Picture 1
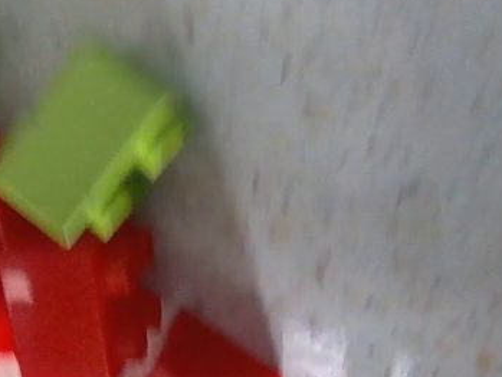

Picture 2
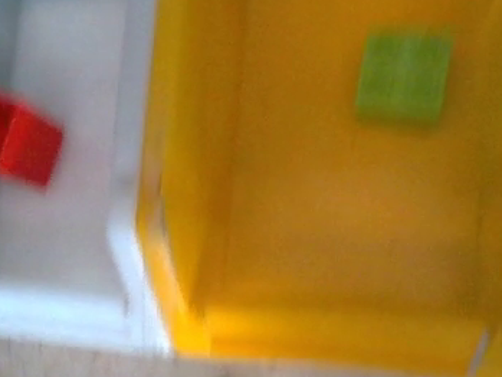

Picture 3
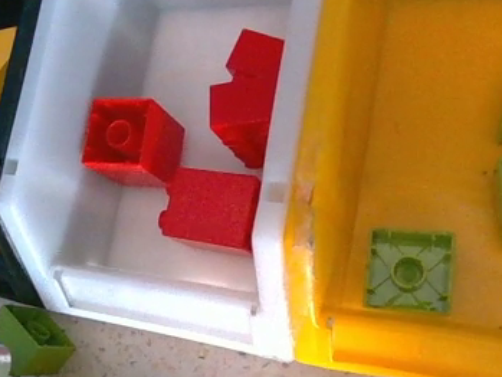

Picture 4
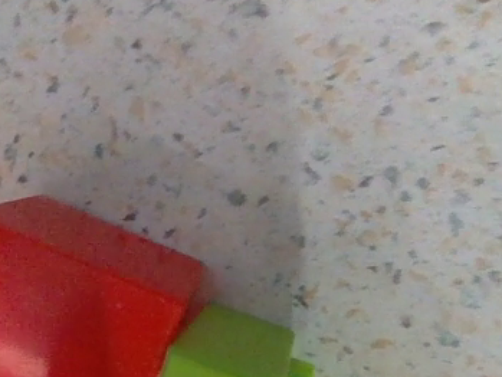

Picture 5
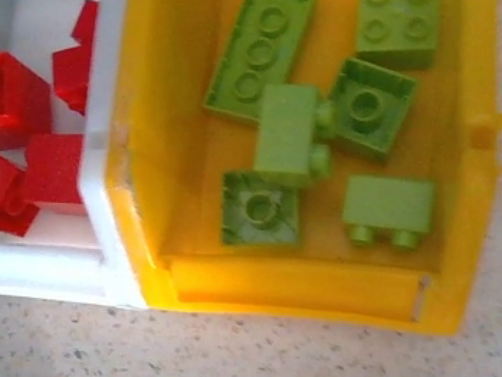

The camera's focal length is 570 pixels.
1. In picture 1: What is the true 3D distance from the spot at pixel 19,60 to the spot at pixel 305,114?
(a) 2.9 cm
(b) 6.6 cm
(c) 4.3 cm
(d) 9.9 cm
b
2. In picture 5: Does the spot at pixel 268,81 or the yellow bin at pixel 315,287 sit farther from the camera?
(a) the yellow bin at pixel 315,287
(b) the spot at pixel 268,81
b
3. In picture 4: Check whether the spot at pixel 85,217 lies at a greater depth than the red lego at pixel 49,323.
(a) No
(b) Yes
b
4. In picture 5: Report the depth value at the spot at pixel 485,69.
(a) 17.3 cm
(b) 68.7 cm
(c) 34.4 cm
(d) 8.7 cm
a
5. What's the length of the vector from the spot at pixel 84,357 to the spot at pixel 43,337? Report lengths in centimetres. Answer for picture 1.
0.9 cm
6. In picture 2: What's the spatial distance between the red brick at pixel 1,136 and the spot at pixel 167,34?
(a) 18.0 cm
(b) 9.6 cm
b
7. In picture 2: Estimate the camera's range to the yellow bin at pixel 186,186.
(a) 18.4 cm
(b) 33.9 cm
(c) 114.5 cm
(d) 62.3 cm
a
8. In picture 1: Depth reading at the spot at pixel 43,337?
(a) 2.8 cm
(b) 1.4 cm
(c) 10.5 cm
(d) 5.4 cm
c
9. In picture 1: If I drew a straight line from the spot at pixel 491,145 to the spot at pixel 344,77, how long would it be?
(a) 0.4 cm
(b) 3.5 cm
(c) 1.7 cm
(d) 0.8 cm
b
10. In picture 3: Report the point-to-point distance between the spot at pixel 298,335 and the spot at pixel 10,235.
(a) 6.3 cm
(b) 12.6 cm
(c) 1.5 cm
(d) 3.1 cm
b
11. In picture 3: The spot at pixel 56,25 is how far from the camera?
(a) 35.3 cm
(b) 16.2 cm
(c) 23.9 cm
c
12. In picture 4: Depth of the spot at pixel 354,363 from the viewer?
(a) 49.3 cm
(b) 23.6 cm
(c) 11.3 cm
c
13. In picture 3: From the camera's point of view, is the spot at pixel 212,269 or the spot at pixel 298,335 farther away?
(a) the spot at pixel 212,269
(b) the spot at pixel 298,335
a
